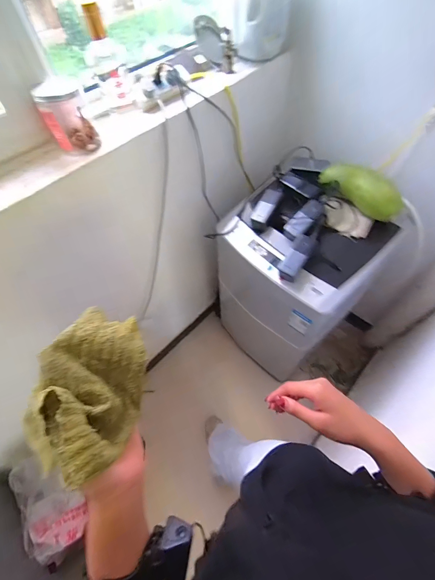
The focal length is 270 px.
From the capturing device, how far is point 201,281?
1523 millimetres

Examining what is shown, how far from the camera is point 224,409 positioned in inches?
59.41

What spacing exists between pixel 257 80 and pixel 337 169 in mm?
586

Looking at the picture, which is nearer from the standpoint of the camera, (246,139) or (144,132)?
(144,132)

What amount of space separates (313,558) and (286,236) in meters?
0.698

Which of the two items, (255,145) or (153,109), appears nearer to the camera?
(153,109)

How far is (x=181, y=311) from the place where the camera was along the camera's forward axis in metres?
1.519

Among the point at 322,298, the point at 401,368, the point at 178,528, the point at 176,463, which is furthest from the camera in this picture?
the point at 176,463

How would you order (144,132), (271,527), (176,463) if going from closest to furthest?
(271,527)
(144,132)
(176,463)

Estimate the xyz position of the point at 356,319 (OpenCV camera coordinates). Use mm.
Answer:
(734, 154, 1431)

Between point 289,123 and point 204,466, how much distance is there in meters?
1.683

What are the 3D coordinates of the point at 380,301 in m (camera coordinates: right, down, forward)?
(0.675, 0.048, 1.126)

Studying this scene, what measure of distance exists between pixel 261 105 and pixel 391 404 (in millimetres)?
1483

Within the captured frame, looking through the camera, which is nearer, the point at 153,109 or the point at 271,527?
the point at 271,527

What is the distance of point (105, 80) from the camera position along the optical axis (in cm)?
62.2

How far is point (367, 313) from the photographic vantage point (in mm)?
1221

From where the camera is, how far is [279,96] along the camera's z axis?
3.490ft

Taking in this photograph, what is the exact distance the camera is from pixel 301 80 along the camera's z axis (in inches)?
38.17

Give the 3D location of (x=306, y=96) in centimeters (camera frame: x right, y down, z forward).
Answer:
(32.6, -71.0, 99.3)

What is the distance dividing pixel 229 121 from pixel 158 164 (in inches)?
10.51

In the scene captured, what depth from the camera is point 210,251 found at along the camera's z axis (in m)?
1.497

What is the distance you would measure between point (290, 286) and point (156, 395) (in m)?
1.014

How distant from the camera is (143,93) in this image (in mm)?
662
